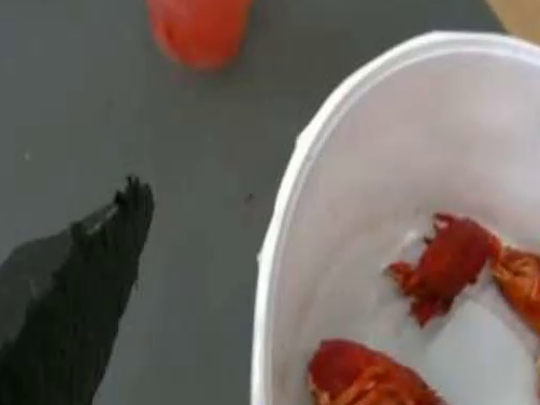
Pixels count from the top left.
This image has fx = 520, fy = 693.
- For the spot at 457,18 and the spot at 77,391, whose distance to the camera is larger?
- The spot at 457,18.
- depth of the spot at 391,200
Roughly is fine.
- 0.28 m.
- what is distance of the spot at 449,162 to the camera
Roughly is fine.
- 0.27 m.
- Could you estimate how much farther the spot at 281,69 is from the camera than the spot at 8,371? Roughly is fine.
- 0.25 m.
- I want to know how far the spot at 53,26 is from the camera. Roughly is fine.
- 0.31 m.
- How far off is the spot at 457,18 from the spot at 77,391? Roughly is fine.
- 0.35 m.
